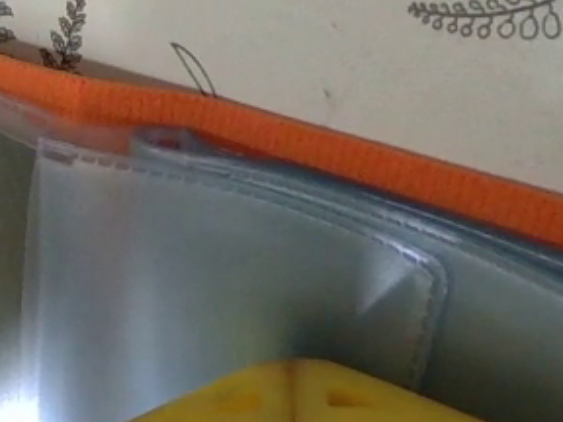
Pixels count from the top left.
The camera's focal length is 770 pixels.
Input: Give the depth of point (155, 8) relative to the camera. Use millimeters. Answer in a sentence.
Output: In camera coordinates, point (155, 8) has a depth of 99 mm.
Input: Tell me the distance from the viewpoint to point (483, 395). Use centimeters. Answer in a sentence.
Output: The estimated depth of point (483, 395) from the camera is 8.5 cm.
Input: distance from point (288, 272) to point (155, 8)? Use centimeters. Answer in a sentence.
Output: In the real scene, point (288, 272) and point (155, 8) are separated by 3.9 cm, point to point.
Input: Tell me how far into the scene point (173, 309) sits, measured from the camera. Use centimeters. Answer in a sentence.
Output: The camera is separated from point (173, 309) by 10.6 cm.
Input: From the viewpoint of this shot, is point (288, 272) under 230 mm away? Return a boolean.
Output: true
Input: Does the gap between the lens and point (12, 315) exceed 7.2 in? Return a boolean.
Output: false
